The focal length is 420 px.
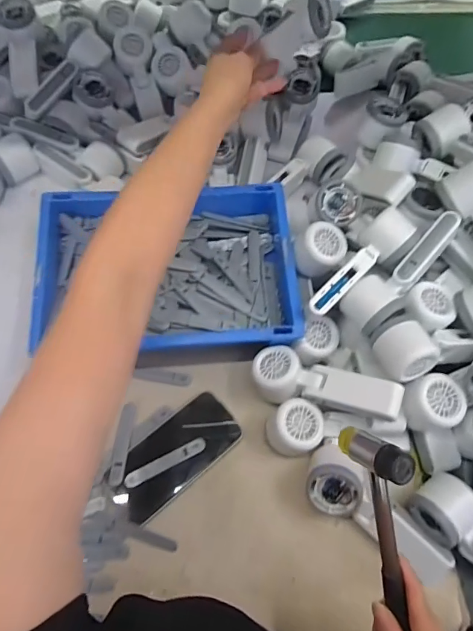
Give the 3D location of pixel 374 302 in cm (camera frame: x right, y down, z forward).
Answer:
(15.8, -1.5, 47.9)

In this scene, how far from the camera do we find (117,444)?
0.493 metres

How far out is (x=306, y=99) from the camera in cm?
69.3

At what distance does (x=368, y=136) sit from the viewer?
2.008 feet

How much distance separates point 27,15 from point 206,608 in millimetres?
856

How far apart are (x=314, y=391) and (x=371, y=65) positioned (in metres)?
0.625

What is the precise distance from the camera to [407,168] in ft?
1.867

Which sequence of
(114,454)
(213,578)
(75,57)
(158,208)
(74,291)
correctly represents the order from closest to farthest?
(74,291), (158,208), (213,578), (114,454), (75,57)

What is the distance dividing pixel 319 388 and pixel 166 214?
25.4 cm

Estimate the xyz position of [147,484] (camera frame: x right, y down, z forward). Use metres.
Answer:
(-0.100, 0.190, 0.470)

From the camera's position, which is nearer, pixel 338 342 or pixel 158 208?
pixel 158 208

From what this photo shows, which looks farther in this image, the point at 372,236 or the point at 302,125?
the point at 302,125

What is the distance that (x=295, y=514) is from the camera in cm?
47.7

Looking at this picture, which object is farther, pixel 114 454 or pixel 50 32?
pixel 50 32

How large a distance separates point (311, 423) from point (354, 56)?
703 millimetres

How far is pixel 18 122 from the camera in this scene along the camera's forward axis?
2.014 ft

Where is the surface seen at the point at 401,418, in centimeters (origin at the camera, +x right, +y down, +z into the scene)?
(17.9, 11.2, 45.5)

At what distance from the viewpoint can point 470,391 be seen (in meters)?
0.451

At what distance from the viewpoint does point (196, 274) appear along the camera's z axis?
1.690 feet

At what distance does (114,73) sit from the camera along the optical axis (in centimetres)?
68.6

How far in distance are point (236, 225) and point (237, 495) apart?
34.0 centimetres

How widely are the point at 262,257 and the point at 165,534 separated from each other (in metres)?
0.351

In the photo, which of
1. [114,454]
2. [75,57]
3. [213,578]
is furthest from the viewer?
[75,57]
